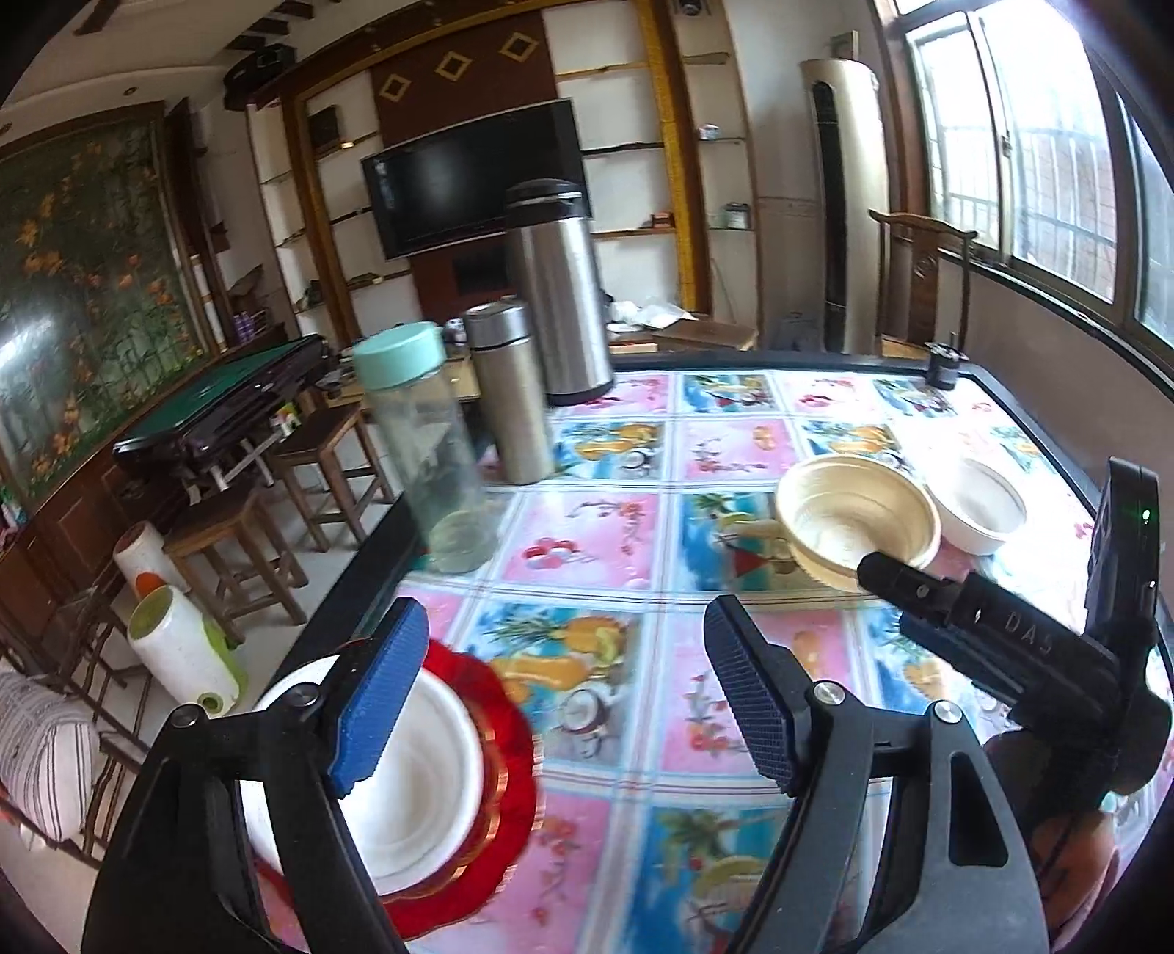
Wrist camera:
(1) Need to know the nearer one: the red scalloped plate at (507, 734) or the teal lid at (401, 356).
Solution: The red scalloped plate.
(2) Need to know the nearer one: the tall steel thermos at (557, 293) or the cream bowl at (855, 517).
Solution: The cream bowl.
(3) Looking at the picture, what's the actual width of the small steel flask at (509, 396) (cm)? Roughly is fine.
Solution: About 6 cm.
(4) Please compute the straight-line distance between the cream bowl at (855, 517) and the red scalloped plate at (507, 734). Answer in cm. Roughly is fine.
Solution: About 33 cm.
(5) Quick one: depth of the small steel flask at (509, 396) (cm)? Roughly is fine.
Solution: About 43 cm.
